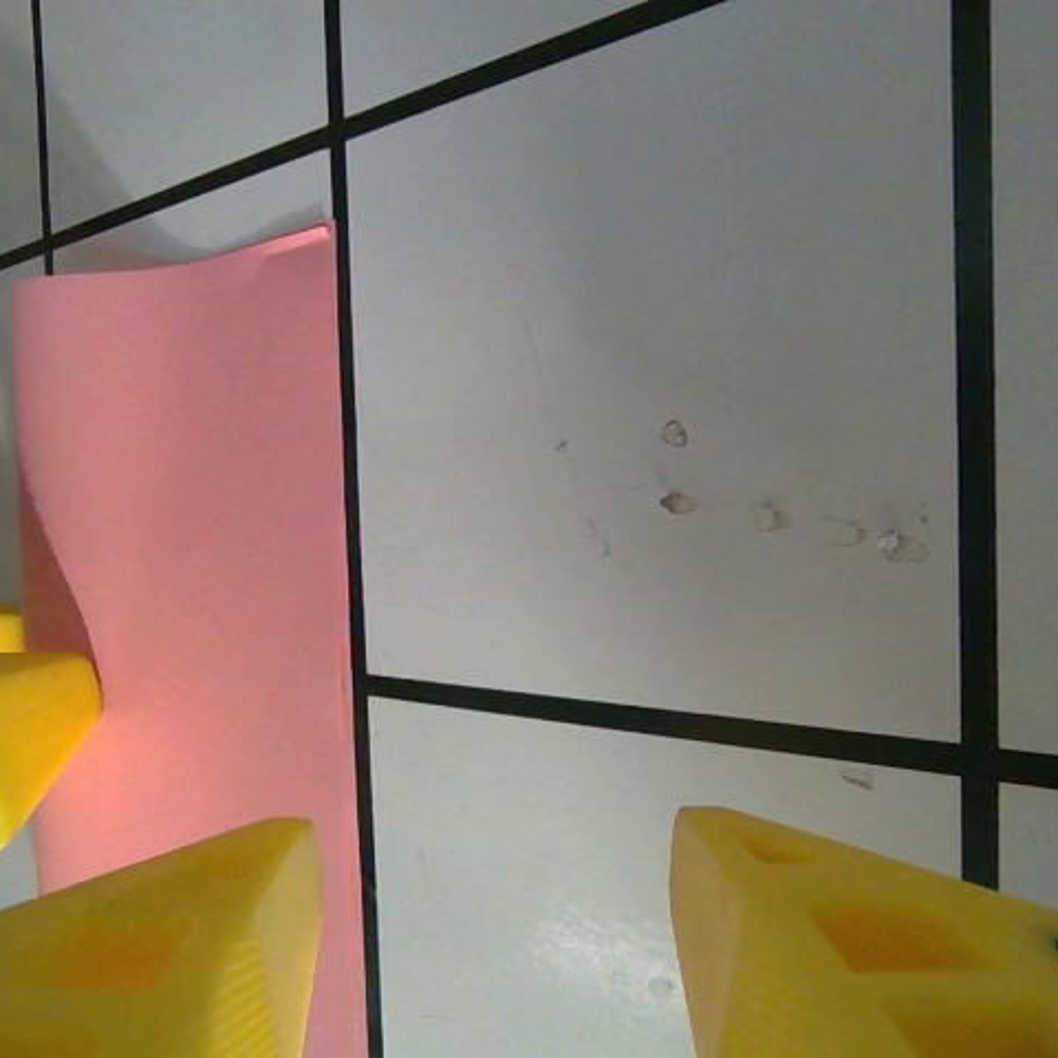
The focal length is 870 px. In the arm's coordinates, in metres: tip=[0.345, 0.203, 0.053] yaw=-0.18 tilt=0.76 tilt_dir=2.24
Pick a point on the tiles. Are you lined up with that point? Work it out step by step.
Tiles: pixel (759, 508)
Where the gripper would land, going straight down: (657, 772)
Error right in the picture ≈ 0.017 m
Error up in the picture ≈ 0.038 m
Picture right, in the arm's axes = (cos(yaw), sin(yaw)) = (cos(-0.18), sin(-0.18)) = (0.984, -0.179)
Picture up, in the arm's axes = (-sin(yaw), cos(yaw)) = (0.179, 0.984)
Move = error right · picture right + error up · picture up = 0.017 · (0.984, -0.179) + 0.038 · (0.179, 0.984) = (0.024, 0.034) m
New position = tip + move = (0.345, 0.203) + (0.024, 0.034) = (0.369, 0.237) m
Length of the move = √(0.024² + 0.034²) = 0.042 m
Lined up (within 0.02 m)? 0.042 ≥ 0.02, so no
